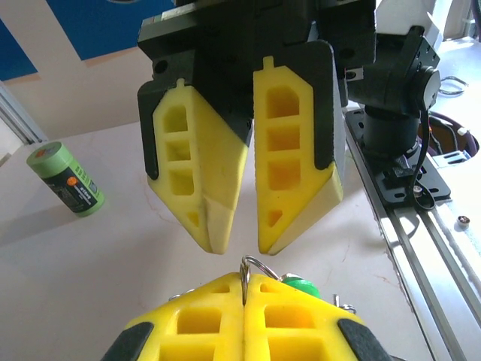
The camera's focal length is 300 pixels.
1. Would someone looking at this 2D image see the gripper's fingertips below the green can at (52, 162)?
Yes
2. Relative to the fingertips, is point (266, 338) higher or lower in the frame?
Lower
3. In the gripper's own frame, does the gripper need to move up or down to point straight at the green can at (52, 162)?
Down
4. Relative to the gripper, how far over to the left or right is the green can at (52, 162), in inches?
Left by 9.8 in
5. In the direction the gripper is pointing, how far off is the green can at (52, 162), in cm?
28.3 cm
